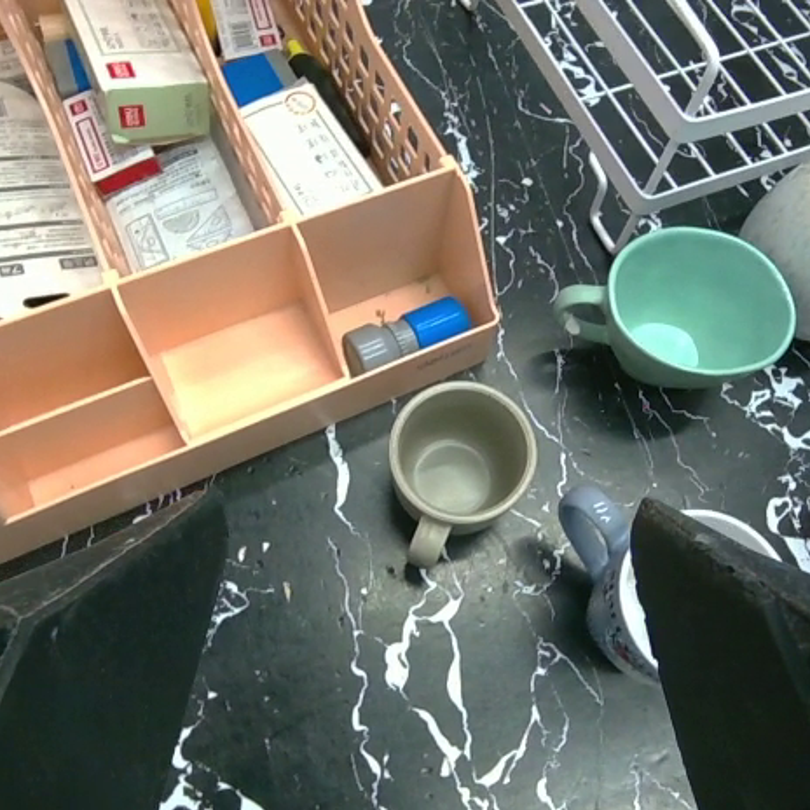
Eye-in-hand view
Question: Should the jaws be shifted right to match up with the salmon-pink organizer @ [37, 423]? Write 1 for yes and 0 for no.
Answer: 0

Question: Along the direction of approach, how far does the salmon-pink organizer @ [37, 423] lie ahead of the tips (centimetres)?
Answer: Close to 10 centimetres.

